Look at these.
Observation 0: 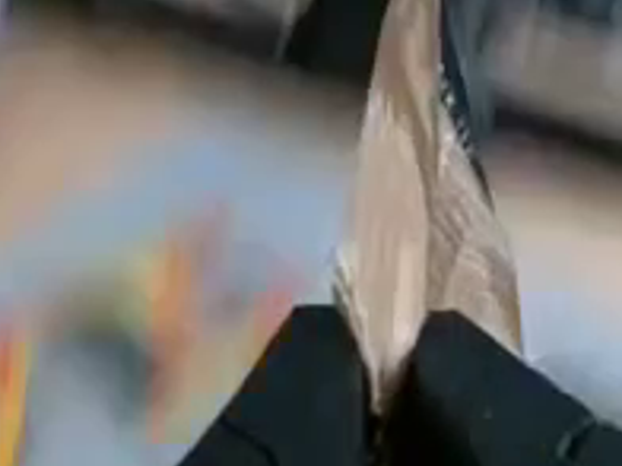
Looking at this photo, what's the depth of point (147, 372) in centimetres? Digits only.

30

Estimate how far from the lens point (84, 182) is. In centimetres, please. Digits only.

36

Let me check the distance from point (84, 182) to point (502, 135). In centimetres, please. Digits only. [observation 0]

21

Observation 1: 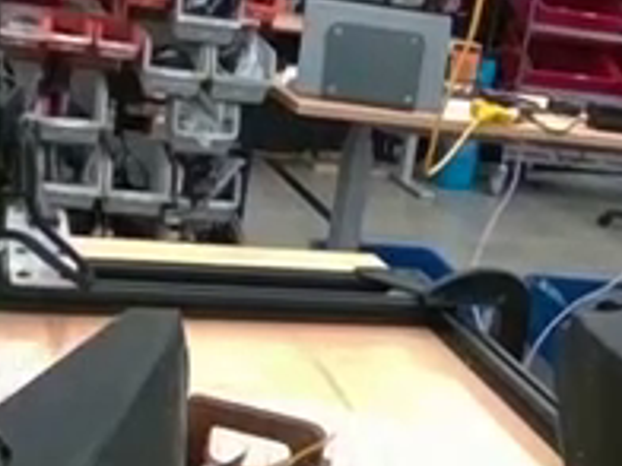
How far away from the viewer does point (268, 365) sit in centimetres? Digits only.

71

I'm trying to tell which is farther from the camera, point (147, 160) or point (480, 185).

point (480, 185)

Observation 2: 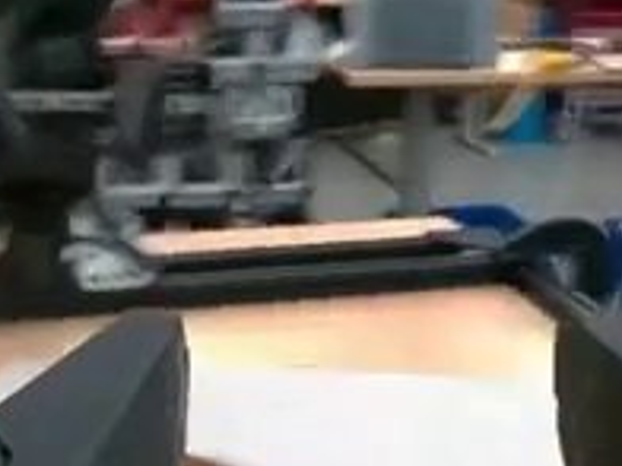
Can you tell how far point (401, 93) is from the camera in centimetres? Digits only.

247

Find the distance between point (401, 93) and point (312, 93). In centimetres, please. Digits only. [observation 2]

21

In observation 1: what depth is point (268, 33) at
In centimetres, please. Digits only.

252

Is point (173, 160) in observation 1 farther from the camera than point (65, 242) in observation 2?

Yes.

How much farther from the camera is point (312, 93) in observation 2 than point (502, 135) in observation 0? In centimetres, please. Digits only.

200

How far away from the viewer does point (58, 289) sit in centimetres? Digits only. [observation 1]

73

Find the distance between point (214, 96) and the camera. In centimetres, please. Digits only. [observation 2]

62

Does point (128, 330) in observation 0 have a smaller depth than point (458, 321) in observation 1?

Yes.

